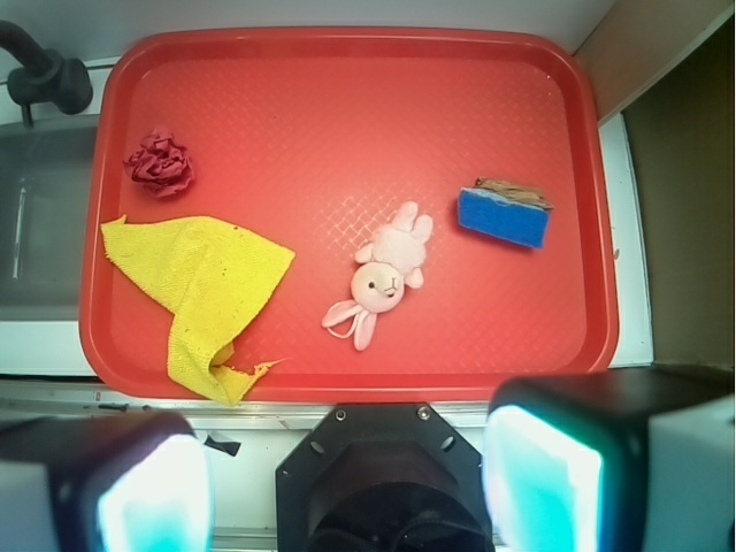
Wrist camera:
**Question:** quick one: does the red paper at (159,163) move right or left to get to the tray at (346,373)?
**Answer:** right

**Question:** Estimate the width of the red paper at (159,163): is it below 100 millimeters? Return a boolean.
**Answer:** true

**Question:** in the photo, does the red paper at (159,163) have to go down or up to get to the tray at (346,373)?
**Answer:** down

